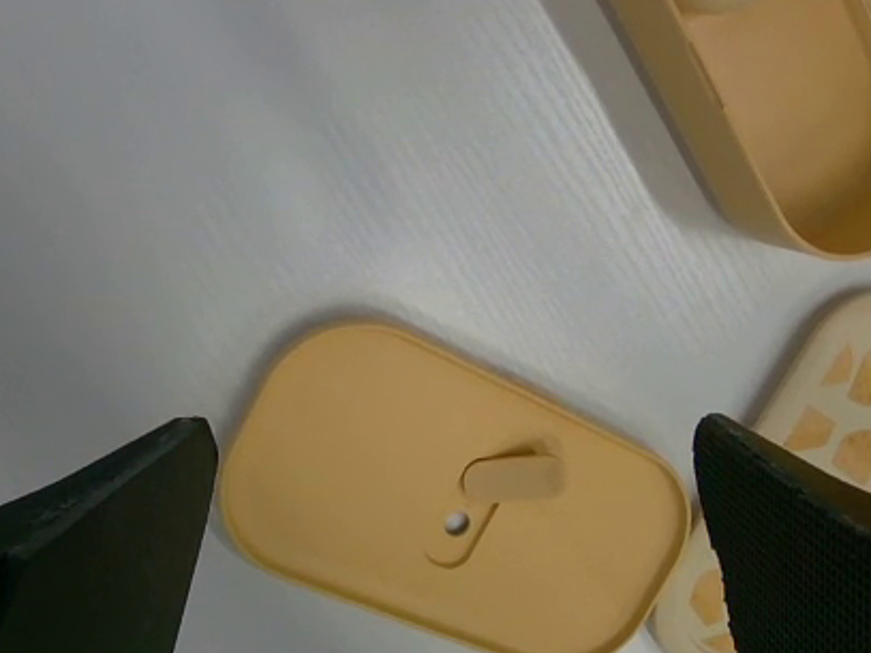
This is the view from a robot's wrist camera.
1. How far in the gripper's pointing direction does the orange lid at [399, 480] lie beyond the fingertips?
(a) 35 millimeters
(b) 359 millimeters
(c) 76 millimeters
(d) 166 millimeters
c
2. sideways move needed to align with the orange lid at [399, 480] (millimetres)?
Left 17 millimeters
